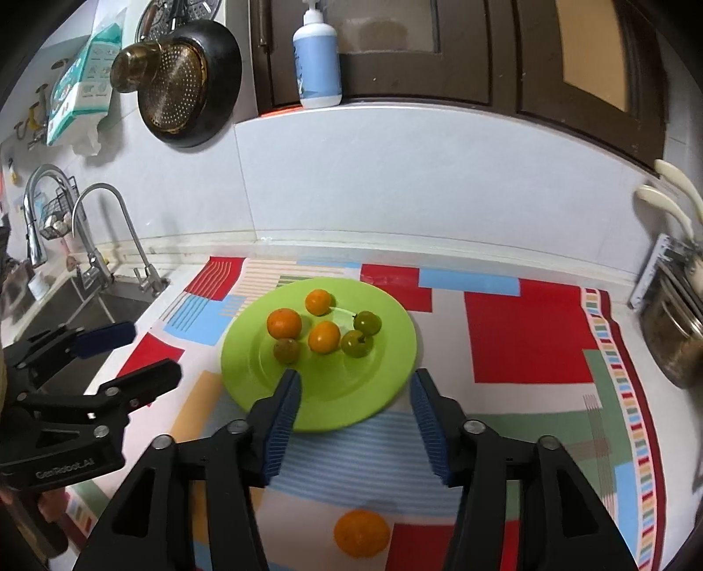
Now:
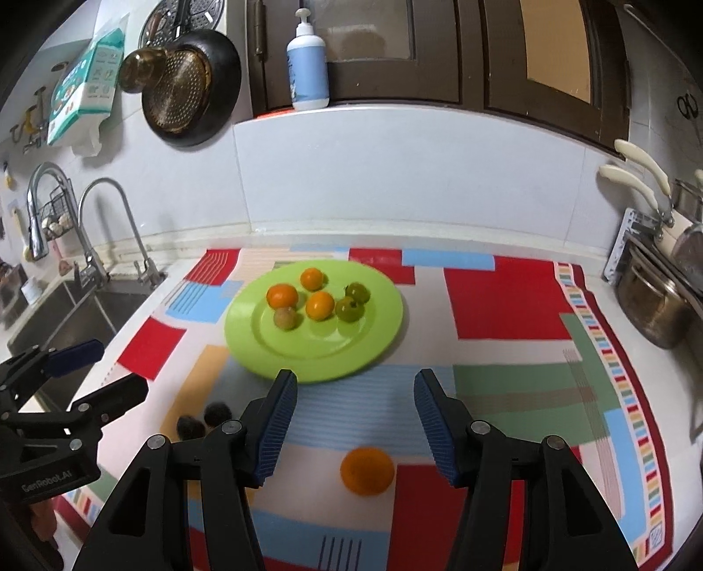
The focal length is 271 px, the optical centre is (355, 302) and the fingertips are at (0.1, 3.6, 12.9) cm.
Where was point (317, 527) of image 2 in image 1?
out of view
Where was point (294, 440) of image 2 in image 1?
[292, 491]
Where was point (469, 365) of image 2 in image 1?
[484, 413]
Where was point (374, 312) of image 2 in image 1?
[384, 346]
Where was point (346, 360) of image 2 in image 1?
[351, 405]
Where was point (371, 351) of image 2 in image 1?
[379, 395]
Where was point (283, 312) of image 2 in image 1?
[284, 343]
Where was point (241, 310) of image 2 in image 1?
[241, 334]
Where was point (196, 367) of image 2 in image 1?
[191, 397]
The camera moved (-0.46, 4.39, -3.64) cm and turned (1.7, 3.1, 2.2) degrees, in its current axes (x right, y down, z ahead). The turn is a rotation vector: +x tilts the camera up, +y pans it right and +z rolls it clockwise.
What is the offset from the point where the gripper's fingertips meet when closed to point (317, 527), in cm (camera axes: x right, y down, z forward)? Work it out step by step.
Match in image 1: out of view, so can't triangulate
Estimated depth ≈ 15.1 cm
Right of the camera ≈ -2.9 cm
Down from the camera ≈ 17.1 cm
Offset = (right, down, depth) - fingertips = (-2.9, 17.1, 15.1) - (0.1, 3.6, 12.9) = (-3.0, 13.5, 2.2) cm
Between the fingers? no
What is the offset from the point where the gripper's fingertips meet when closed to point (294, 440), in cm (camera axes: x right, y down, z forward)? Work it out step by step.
Match in image 1: (292, 491)
Lens distortion: too large to triangulate
Estimated depth ≈ 21.2 cm
Right of the camera ≈ -5.4 cm
Down from the camera ≈ 12.2 cm
Offset = (right, down, depth) - fingertips = (-5.4, 12.2, 21.2) - (0.1, 3.6, 12.9) = (-5.5, 8.6, 8.3) cm
Between the fingers? no
